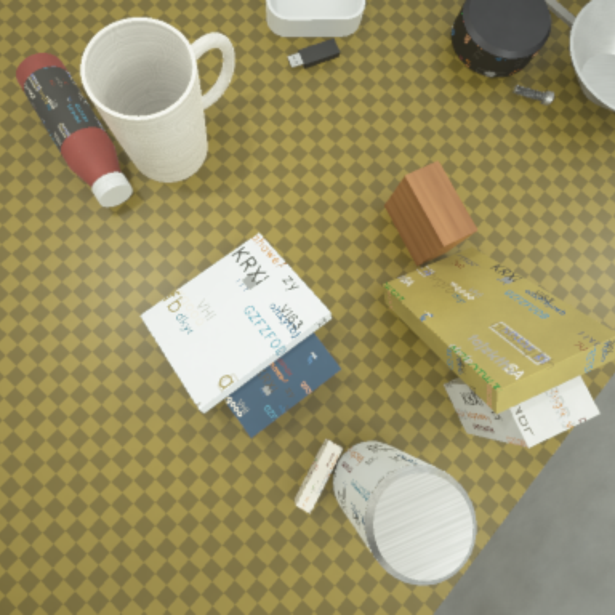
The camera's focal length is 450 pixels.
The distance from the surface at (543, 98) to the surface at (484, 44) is 81 mm.
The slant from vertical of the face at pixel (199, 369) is 70 degrees.
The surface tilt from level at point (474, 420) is 90 degrees.
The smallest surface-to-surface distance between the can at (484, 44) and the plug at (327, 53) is 113 mm.
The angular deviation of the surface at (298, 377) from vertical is 90 degrees.
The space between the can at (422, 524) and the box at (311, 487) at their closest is 5 mm.
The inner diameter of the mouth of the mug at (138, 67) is 75 mm.
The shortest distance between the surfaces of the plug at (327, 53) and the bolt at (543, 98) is 173 mm.
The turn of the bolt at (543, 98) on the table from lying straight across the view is 16 degrees.
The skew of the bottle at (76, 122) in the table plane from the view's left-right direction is 57 degrees.
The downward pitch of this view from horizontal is 79 degrees.
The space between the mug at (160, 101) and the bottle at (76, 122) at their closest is 7 mm.
